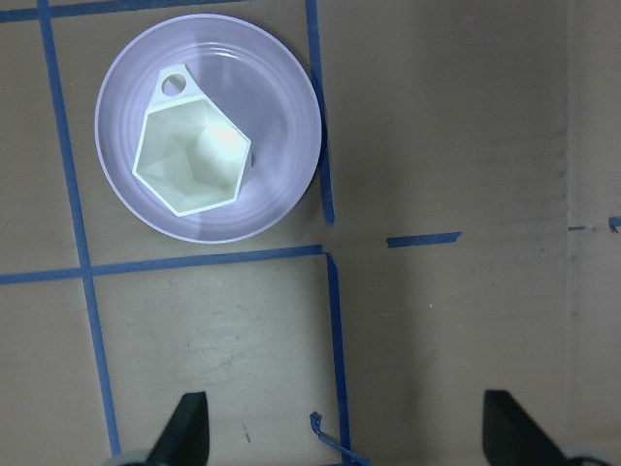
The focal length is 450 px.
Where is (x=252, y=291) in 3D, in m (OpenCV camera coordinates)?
(-0.064, 0.061, 0.462)

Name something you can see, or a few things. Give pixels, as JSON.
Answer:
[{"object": "cup", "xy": [189, 161]}]

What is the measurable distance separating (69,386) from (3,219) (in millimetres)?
185

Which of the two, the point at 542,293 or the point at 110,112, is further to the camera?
the point at 542,293

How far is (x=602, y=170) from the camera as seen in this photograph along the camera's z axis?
1.486 feet

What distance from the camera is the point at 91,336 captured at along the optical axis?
46.5cm

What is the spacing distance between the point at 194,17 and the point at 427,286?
0.343 metres

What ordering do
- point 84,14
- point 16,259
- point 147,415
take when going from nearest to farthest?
point 84,14
point 16,259
point 147,415

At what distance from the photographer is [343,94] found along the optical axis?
1.423 feet

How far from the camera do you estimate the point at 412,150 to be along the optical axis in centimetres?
44.4

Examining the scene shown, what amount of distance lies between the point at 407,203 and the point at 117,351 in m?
0.336

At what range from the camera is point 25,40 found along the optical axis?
16.46 inches

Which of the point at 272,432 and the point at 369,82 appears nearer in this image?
the point at 369,82

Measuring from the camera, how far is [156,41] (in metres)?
0.411

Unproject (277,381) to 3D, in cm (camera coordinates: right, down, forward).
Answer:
(-4.0, 15.8, 47.8)

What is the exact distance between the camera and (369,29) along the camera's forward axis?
42.5 centimetres

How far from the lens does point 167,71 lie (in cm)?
40.1

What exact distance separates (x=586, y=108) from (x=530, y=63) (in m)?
0.073
